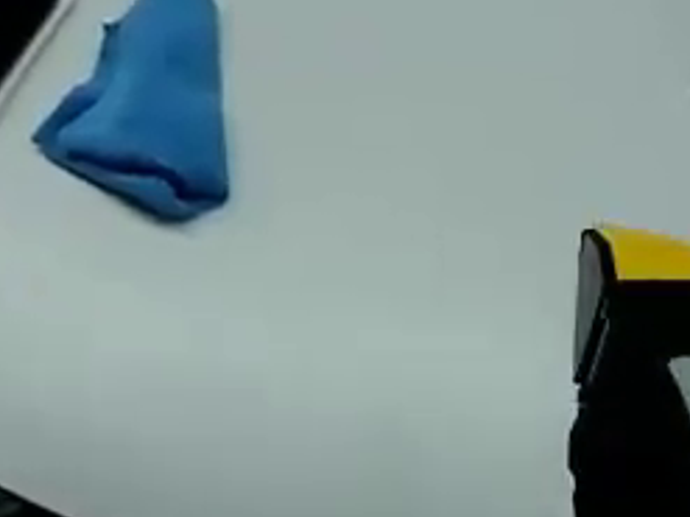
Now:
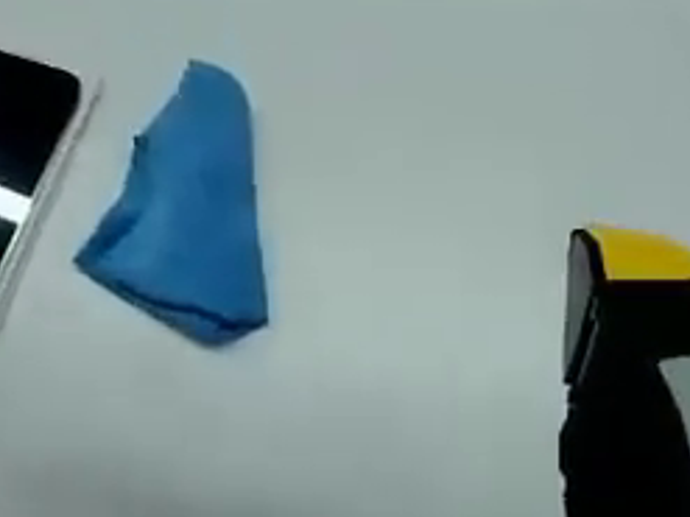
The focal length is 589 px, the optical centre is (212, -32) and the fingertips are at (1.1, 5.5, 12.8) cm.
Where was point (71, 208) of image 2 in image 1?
[35, 93]
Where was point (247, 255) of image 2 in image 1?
[209, 129]
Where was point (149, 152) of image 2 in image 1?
[118, 36]
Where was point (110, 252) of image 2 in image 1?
[70, 125]
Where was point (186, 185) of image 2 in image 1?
[151, 62]
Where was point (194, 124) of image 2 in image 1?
[162, 11]
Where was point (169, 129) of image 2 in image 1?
[138, 17]
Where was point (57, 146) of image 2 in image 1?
[28, 45]
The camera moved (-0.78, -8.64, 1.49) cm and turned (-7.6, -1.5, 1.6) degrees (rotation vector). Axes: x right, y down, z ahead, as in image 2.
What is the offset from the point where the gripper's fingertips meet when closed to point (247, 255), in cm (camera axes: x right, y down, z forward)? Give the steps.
Same point in image 1: (209, 129)
Lens distortion: too large to triangulate
Depth ≈ 22.4 cm
Right of the camera ≈ 1.4 cm
Down from the camera ≈ 11.9 cm
From the fingertips = (right, down, depth) - fingertips = (1.4, 11.9, 22.4) - (1.1, 5.5, 12.8) = (0.3, 6.4, 9.6) cm
If I closed now, would that point be between the fingertips? no
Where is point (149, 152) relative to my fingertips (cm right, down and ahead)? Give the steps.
Same point in image 1: (118, 36)
Lens distortion: small
Without the rotation = (118, 36) rotated by (7.6, 1.5, -1.6) degrees = (135, -40)
Shift in y = -40 - 152 = -192 px
Pixels from centre = -40 - (-32) = -8 px
Depth = (focal length × move down - pixels from centre × move ahead) / shift = (589 × (-8.64) - (-8) × 1.49) / (-192) = (-5088.96 - (-11.92)) / (-192) = -5077.04 / (-192) = 26.4 cm
Right of the camera ≈ -2.9 cm
Down from the camera ≈ 8.6 cm
From the fingertips = (right, down, depth) - fingertips = (-2.9, 8.6, 26.4) - (1.1, 5.5, 12.8) = (-4.0, 3.1, 13.6) cm
If I closed now, would that point be between the fingertips? no
